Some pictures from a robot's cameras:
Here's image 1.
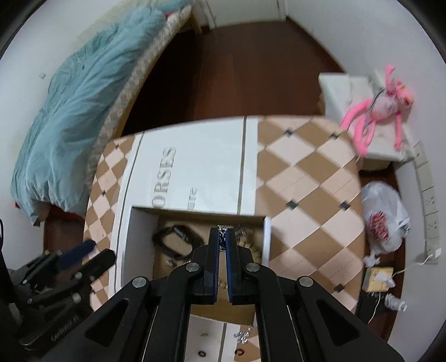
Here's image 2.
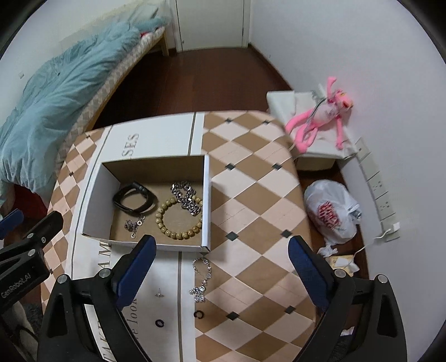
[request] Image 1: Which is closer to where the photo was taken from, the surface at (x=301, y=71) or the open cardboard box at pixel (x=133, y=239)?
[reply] the open cardboard box at pixel (x=133, y=239)
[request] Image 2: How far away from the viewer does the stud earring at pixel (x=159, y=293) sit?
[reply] 20.7 centimeters
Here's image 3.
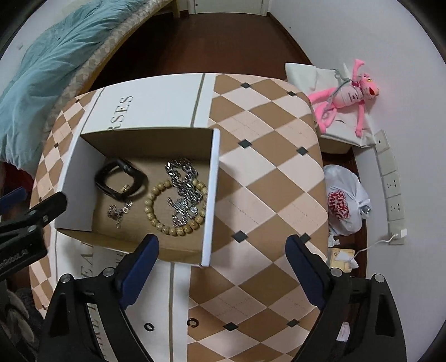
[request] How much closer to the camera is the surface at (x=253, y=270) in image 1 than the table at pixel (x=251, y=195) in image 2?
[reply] 20.3 centimeters
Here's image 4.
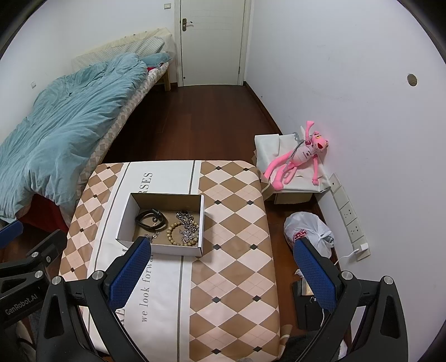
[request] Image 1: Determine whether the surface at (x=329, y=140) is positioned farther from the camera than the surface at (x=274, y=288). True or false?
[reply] true
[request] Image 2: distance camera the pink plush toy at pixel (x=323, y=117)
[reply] 62.7 centimeters
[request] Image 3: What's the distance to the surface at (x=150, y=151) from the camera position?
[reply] 19.8 centimeters
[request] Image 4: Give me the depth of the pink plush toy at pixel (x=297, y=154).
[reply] 85.0 centimeters
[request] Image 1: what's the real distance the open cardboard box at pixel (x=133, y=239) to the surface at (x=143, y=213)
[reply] 4.3 centimeters
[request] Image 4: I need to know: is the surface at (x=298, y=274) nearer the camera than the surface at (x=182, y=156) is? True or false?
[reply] true
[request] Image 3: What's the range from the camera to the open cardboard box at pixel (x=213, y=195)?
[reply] 13.5 centimeters
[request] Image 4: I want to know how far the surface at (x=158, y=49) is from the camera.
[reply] 144.3 centimeters
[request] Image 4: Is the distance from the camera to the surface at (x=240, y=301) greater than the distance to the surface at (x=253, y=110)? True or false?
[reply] false
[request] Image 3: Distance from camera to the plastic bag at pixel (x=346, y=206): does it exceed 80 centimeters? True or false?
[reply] false
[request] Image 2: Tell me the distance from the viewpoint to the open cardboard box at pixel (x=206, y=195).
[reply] 19.9 centimeters
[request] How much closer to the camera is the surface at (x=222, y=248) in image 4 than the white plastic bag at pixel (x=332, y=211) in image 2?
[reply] 15.4 centimeters
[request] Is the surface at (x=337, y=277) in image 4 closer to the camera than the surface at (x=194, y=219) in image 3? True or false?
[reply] true
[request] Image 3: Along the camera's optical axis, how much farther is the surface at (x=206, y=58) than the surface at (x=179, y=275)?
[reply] 72.3 centimeters
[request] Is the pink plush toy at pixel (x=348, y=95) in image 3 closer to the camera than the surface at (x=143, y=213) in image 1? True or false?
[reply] false
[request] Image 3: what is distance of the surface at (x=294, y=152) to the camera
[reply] 22.4 centimeters
